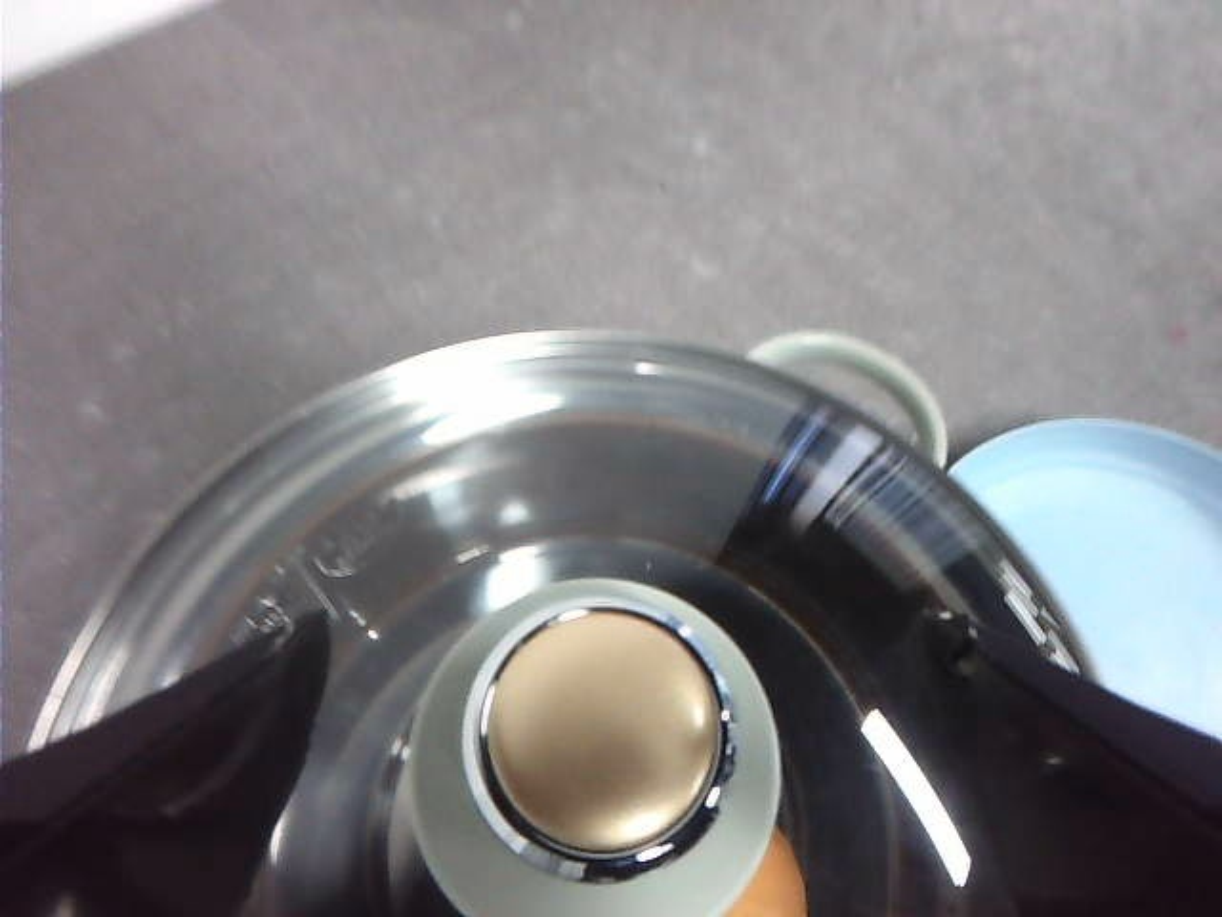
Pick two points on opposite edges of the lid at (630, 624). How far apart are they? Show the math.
Actual span ≈ 24.3 cm
Endpoints: (90, 624), (1060, 624)
Span in pixels = 1060 - 90 = 970 px
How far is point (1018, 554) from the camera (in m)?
0.237
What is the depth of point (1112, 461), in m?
0.395
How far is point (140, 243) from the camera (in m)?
0.435
